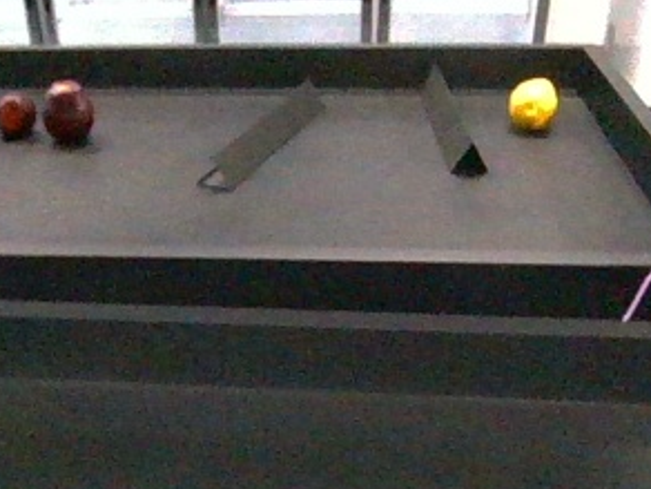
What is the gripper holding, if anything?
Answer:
Nothing that can be seen
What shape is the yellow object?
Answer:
The yellow object is roughly round.
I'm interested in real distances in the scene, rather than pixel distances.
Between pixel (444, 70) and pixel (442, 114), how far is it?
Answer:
about 0.19m
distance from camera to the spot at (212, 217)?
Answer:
about 1.08m
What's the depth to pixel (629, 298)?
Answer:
about 0.85m
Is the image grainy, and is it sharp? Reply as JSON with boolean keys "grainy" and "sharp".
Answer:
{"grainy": true, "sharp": false}
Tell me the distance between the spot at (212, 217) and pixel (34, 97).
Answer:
about 0.54m
